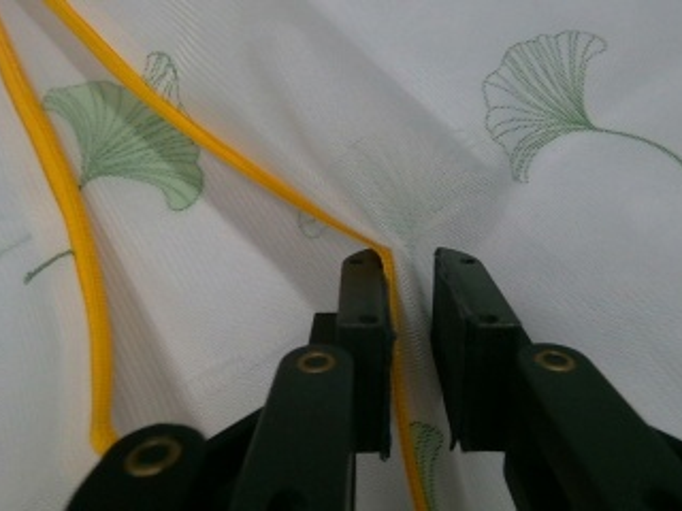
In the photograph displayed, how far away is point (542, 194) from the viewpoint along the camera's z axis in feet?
0.39

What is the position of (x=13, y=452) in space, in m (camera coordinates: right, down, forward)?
(-0.061, 0.037, 0.090)

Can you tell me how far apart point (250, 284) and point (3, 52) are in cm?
11.2

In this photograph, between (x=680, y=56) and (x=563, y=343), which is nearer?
(x=563, y=343)

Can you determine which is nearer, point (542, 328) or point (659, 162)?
point (542, 328)

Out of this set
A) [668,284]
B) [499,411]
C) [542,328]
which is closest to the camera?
[499,411]

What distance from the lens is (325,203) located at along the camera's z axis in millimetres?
126

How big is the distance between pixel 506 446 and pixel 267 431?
41 millimetres

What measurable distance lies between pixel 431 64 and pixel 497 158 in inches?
1.43

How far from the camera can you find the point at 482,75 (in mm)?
139

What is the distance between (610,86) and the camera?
13.8 centimetres

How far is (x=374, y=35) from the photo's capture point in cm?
14.1

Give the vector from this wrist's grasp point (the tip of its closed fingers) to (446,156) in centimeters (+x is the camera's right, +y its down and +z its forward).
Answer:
(1.4, -3.7, 1.8)

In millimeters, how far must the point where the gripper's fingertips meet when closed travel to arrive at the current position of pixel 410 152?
42

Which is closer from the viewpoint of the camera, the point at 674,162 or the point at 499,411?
the point at 499,411

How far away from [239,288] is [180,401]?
2.5cm

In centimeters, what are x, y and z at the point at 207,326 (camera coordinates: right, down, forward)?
(-2.7, 1.5, 9.7)

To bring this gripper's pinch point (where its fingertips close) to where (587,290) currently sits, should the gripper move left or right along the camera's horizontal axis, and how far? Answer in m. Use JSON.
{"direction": "right", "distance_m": 0.039}

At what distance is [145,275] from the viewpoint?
0.12 m

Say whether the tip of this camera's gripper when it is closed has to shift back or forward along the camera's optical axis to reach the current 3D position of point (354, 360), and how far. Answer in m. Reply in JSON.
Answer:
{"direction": "back", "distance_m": 0.035}

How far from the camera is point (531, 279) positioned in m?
0.10

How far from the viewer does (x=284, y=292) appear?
0.325 feet

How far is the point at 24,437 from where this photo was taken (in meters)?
0.09

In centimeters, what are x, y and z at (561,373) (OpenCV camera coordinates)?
(3.2, 1.7, 6.5)

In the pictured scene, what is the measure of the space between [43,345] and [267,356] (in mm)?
53

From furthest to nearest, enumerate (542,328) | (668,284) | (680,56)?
1. (680,56)
2. (668,284)
3. (542,328)

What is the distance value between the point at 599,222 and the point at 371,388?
0.09 meters
